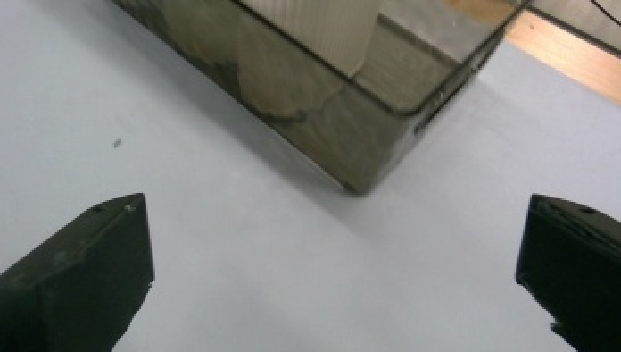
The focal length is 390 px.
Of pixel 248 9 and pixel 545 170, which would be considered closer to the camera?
pixel 248 9

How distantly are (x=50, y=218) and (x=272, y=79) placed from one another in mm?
138

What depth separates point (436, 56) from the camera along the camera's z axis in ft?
0.975

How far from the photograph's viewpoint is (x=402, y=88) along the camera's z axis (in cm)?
27.7

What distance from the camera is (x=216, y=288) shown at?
0.629 feet

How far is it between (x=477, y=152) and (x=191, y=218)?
184 mm

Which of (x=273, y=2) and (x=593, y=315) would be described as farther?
(x=273, y=2)

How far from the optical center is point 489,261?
0.218 m

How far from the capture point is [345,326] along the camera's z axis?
0.191 metres

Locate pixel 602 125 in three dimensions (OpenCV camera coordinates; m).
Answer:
(0.209, -0.036, 0.283)

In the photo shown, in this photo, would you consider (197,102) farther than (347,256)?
Yes

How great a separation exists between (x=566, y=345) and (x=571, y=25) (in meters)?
1.570

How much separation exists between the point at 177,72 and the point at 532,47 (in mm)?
304

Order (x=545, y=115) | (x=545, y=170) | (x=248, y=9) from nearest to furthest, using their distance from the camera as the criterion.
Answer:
1. (x=248, y=9)
2. (x=545, y=170)
3. (x=545, y=115)

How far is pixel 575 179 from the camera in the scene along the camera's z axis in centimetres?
25.6

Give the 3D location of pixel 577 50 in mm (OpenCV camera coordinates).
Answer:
(240, -112, 357)

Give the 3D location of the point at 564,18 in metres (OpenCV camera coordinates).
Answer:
(0.909, -0.562, 1.420)

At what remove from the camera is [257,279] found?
0.197m

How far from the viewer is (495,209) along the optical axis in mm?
236

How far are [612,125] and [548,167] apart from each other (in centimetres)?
7.4

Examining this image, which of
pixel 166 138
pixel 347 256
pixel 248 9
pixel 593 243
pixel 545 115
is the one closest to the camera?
pixel 593 243

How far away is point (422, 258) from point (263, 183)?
0.098m

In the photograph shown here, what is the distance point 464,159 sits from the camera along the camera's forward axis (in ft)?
0.827
